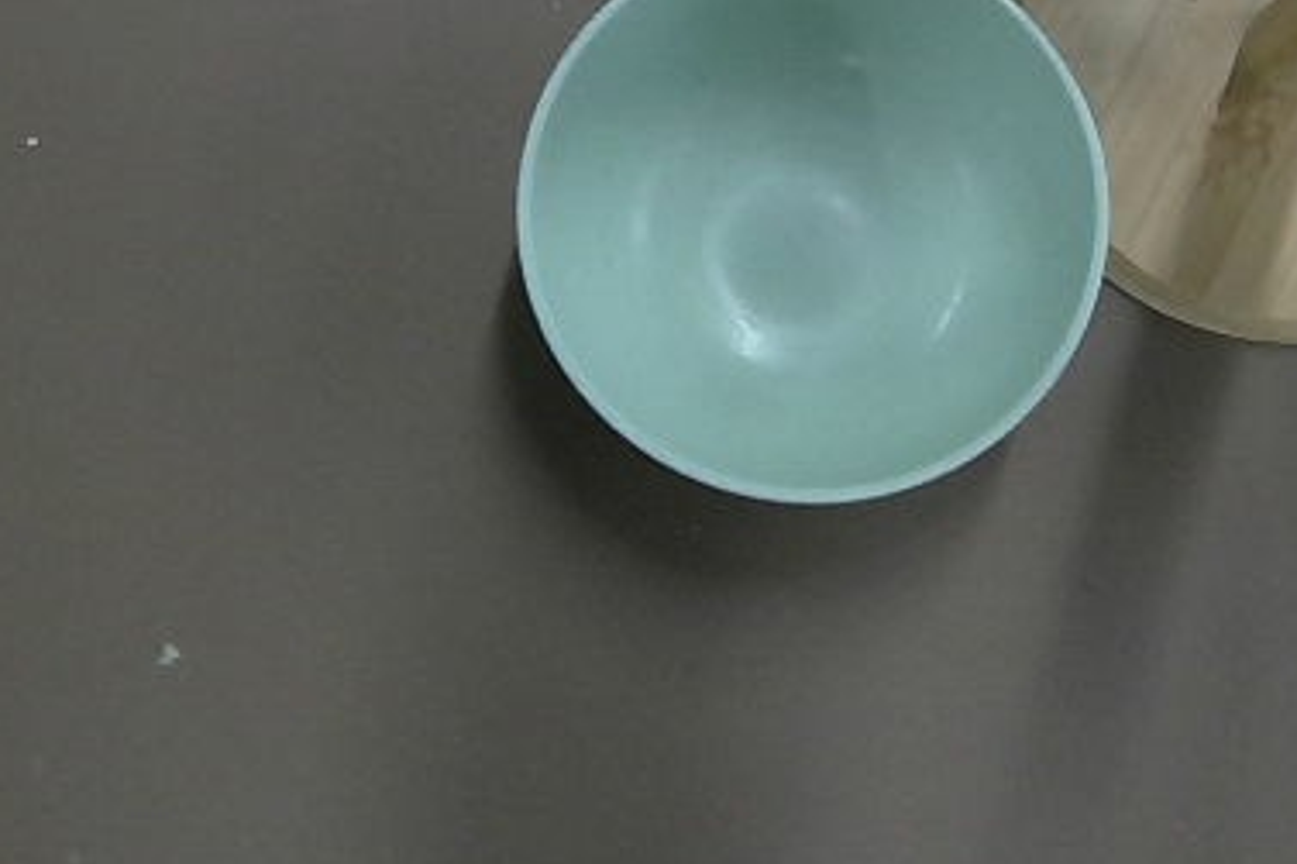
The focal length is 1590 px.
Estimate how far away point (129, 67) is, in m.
0.42
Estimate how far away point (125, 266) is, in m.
0.41
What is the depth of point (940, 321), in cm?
39.7
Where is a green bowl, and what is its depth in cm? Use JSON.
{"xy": [810, 187], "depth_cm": 41.2}
